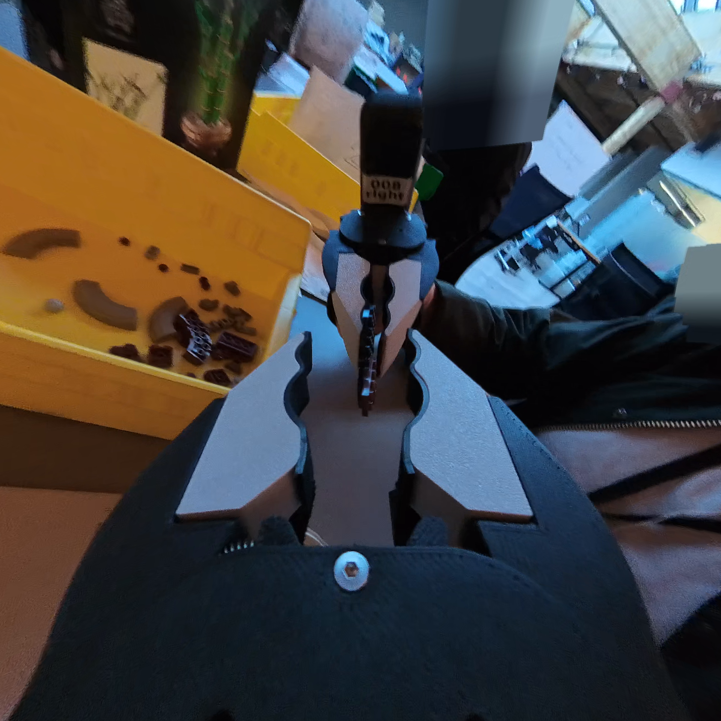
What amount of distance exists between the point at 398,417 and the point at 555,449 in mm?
208

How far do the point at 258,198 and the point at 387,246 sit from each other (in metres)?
0.135

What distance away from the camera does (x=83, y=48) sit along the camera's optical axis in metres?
0.238

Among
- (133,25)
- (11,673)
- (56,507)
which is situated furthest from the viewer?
(133,25)

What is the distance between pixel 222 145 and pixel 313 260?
0.177m

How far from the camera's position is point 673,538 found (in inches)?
10.82

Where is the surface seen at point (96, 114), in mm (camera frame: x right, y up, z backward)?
(-201, 187, -231)

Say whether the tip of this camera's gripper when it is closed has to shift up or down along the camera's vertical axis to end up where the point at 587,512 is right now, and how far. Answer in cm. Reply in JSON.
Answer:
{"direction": "down", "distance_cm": 4.6}

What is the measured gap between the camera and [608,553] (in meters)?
0.056

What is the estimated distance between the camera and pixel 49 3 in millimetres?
221

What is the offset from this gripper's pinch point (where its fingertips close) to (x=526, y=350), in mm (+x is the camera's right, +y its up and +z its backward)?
(238, -1, -281)

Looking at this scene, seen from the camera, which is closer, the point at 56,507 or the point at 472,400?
the point at 472,400

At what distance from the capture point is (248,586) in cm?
4.9

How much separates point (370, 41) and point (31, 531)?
14.519 feet

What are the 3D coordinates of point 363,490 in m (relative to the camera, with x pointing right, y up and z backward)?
(0.003, -0.119, -0.275)

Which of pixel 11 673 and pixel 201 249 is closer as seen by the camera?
pixel 11 673

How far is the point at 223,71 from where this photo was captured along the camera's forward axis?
0.325m

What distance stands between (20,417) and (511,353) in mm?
498

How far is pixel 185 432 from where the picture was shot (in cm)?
8.1

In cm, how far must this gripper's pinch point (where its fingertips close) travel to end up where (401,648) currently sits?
12.3

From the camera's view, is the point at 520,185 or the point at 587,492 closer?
the point at 587,492

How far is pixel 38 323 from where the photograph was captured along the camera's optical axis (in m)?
0.212

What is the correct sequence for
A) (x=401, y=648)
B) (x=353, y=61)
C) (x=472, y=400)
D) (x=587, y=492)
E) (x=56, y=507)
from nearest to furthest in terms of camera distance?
(x=401, y=648)
(x=472, y=400)
(x=56, y=507)
(x=587, y=492)
(x=353, y=61)

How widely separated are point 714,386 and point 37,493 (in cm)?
55.0

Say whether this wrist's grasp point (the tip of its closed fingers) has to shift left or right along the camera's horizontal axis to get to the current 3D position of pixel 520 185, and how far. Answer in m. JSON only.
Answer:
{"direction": "right", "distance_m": 0.680}

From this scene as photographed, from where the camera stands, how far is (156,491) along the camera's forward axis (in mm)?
67

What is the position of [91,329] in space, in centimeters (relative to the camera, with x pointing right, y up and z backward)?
(-20.3, 2.3, -22.8)
